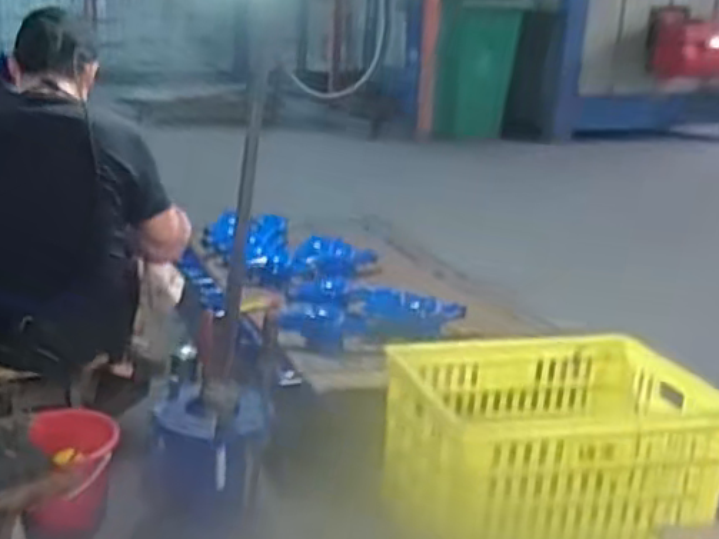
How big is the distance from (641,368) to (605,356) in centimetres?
6.7

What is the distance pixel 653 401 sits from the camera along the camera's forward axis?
5.340 ft

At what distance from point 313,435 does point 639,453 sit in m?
0.57

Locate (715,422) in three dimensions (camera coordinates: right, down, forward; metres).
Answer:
(0.540, 0.239, 1.418)

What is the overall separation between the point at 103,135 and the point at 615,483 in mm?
1040

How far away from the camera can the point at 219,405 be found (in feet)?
4.63

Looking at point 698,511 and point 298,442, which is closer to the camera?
point 698,511

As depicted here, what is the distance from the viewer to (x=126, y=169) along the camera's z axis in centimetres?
153.8

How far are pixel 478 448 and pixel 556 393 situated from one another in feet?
1.39

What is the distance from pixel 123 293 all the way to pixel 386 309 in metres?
0.57

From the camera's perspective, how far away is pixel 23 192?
1.48 metres

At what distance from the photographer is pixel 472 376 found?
1644 millimetres

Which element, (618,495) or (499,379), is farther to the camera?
(499,379)

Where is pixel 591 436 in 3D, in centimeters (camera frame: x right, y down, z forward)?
(35.0, 26.0, 138.1)

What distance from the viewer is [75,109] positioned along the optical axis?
1.48m

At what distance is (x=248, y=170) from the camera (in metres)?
1.41

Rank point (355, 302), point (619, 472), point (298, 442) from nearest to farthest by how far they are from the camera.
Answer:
1. point (619, 472)
2. point (298, 442)
3. point (355, 302)

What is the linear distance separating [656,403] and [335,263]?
0.89 metres

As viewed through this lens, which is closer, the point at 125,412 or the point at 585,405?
the point at 585,405

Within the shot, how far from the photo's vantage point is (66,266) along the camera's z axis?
1.50 metres

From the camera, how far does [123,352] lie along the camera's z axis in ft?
5.61

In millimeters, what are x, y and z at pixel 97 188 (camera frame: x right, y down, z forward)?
(-475, -151, 1491)

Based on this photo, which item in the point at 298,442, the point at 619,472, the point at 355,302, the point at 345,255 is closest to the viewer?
the point at 619,472
